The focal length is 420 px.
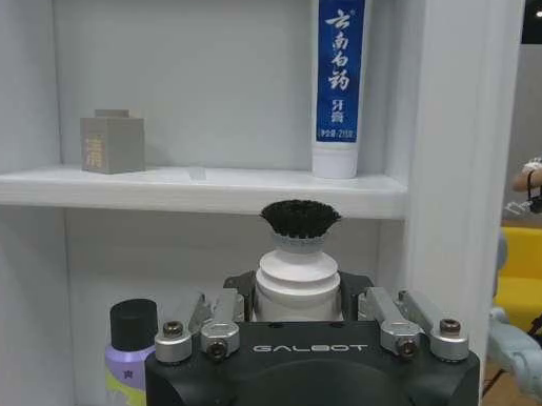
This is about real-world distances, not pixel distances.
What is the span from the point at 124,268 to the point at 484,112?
0.301 meters

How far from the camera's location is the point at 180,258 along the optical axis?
0.356 metres

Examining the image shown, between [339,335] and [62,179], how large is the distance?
8.03 inches

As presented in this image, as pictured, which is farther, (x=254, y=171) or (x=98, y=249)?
(x=98, y=249)

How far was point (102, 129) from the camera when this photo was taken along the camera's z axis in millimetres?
281

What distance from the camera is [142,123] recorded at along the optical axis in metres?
0.301

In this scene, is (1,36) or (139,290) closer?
(1,36)

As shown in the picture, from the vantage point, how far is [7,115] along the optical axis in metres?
0.277

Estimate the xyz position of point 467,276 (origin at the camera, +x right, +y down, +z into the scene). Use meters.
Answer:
(0.106, 0.039, 0.219)

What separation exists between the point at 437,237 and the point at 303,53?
178 mm

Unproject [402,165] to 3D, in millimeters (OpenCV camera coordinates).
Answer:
(84, -24, 261)

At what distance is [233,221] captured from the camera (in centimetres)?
34.6

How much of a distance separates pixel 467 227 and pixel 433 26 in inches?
4.12

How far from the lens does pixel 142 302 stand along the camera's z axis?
0.318 metres

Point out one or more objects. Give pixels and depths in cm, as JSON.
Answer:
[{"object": "purple bottle", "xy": [129, 372], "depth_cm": 29.8}]

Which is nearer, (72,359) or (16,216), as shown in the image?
(16,216)

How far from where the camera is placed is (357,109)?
10.93 inches

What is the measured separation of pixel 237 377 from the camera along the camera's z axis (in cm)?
11.6
